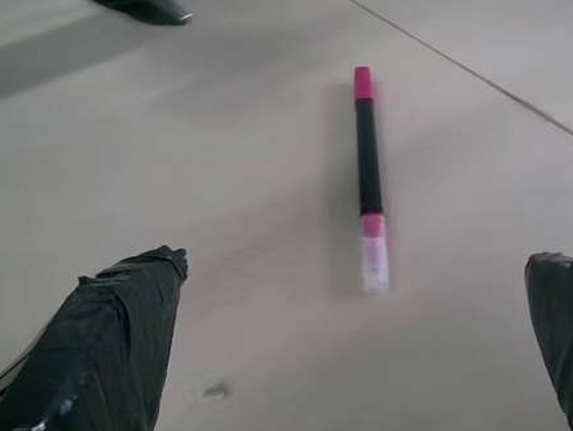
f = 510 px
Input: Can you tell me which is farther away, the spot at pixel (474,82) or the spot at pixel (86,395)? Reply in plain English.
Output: The spot at pixel (474,82) is more distant.
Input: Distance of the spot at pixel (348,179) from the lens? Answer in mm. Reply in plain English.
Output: About 232 mm from the camera.
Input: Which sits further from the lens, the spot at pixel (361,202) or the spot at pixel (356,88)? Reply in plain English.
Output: The farther one is the spot at pixel (356,88).
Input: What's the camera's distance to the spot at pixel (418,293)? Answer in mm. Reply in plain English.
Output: The spot at pixel (418,293) sits about 183 mm away.
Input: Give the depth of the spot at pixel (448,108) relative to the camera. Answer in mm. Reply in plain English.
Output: It's roughly 263 mm from the lens.
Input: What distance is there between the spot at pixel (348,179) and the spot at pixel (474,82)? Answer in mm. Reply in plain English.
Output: It's about 104 mm.
